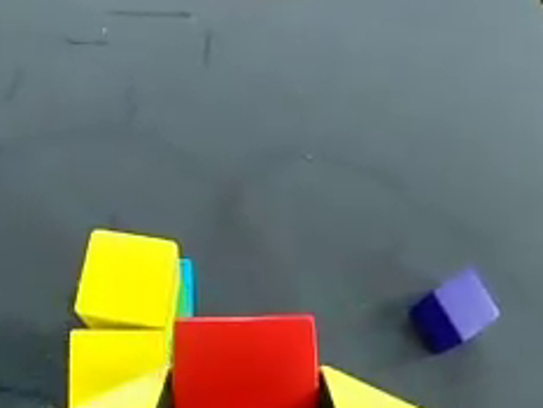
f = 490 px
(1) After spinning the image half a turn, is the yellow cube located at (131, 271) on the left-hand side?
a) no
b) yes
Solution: a) no
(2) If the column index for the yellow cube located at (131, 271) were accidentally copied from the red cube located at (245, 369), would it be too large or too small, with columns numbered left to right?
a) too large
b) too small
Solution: a) too large
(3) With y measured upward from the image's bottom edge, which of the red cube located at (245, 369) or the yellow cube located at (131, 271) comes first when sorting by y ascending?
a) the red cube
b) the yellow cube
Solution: a) the red cube
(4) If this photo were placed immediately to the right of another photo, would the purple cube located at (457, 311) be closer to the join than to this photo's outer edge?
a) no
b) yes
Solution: a) no
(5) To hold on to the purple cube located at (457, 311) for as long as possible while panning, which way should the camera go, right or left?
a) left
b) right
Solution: b) right
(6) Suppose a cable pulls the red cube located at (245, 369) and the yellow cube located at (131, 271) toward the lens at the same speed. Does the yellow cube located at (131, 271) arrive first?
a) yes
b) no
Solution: b) no
